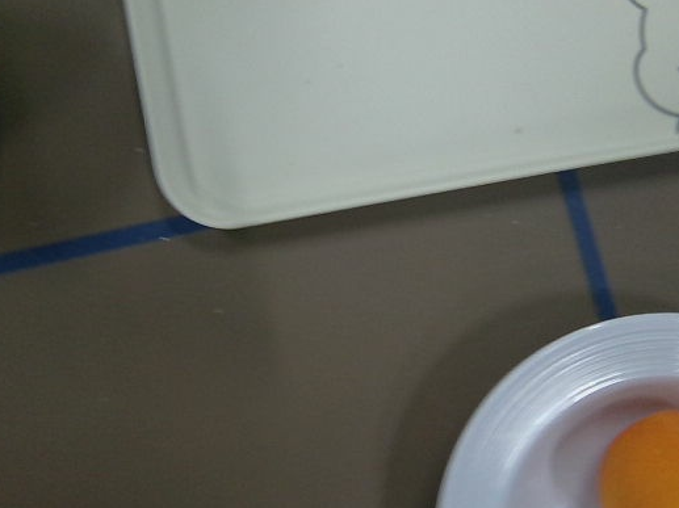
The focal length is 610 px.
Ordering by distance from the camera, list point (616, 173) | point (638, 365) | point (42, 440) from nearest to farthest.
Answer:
point (638, 365)
point (42, 440)
point (616, 173)

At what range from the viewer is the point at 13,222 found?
0.307 m

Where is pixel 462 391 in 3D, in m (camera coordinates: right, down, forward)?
(0.063, 0.071, 0.310)

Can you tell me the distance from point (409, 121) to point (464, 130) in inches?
1.16

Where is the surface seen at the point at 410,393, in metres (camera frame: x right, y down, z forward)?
(0.036, 0.072, 0.311)

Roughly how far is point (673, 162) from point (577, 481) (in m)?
0.171

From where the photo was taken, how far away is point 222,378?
310 mm

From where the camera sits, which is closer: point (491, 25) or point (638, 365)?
point (638, 365)

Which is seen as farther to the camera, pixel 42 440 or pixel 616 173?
pixel 616 173

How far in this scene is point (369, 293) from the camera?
317 millimetres

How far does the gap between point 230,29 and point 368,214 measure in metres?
0.121

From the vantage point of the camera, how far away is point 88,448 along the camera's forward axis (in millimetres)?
297

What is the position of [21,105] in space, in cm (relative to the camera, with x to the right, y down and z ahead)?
(-16.2, -7.5, 31.3)

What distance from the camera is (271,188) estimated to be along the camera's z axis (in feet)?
1.039

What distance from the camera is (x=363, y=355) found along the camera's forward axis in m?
0.314

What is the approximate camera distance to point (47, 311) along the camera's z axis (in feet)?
0.994

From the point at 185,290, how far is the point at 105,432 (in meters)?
0.080

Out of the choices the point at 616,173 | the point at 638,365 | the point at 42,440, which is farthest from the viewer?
the point at 616,173

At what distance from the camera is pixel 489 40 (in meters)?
0.328

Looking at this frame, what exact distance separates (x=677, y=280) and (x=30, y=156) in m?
0.336

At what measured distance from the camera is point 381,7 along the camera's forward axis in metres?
0.329

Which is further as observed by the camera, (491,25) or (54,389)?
(491,25)
